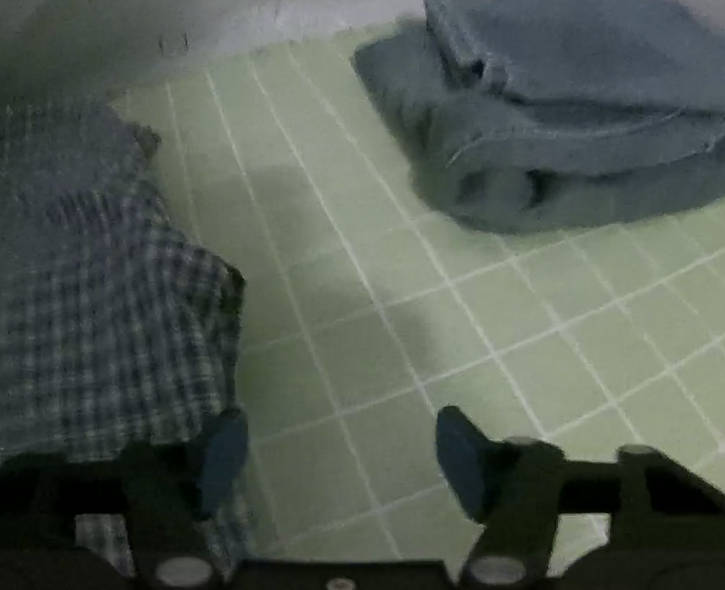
If you measured from the camera, would the spot at pixel column 47, row 280 or the spot at pixel column 322, row 461 be closer?
Answer:
the spot at pixel column 322, row 461
which is nearer, the spot at pixel column 107, row 357 or the spot at pixel column 702, row 278
Answer:
the spot at pixel column 107, row 357
depth of the spot at pixel column 88, row 63
No need to be exact. Write numbers in words.
Answer:
forty-two centimetres
